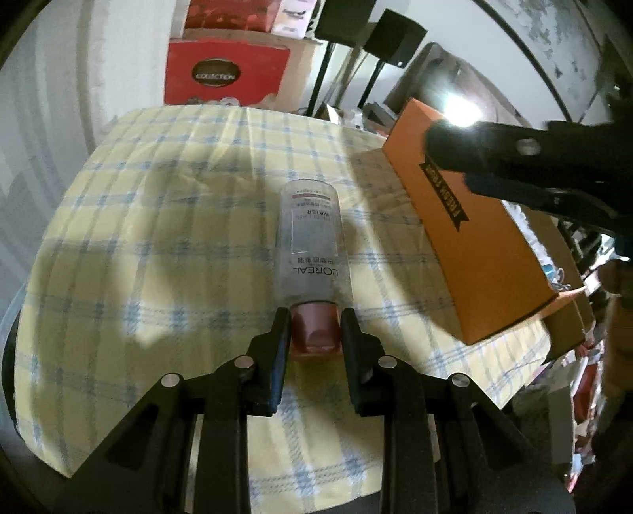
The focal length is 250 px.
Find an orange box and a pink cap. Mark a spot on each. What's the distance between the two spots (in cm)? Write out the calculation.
Orange box: at (467, 233), depth ≈ 18.3 cm
Pink cap: at (315, 330), depth ≈ 11.6 cm
Difference in the image plane ≈ 14.4 cm
Depth difference = 18.3 - 11.6 = 6.7 cm
Distance = √(difference in the image plane² + depth difference²) = √(14.4² + 6.7²) = 15.9 cm
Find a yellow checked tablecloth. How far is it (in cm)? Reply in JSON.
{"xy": [158, 237], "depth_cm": 14.5}
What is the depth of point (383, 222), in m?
0.226
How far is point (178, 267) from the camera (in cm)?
13.9
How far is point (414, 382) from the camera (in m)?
0.066
